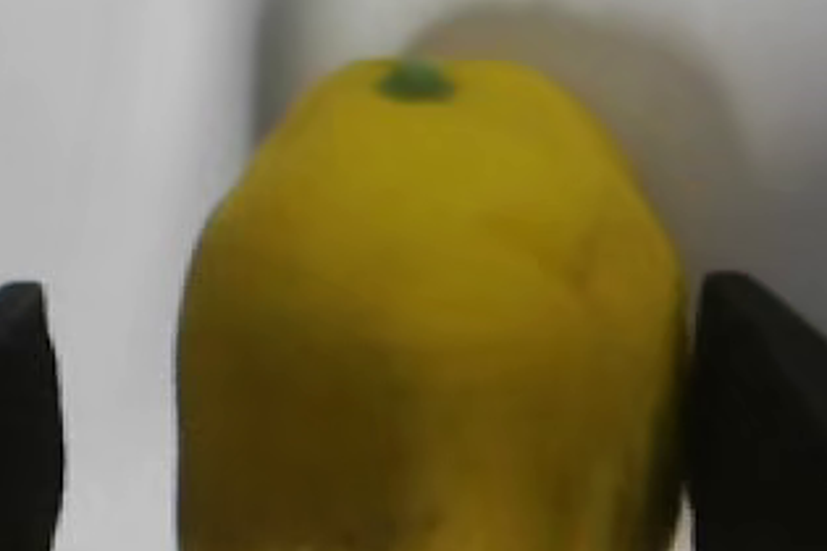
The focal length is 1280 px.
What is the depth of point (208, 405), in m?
0.108
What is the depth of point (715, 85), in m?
0.126
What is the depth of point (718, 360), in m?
0.109
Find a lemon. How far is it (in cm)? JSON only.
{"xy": [431, 326], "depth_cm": 10.1}
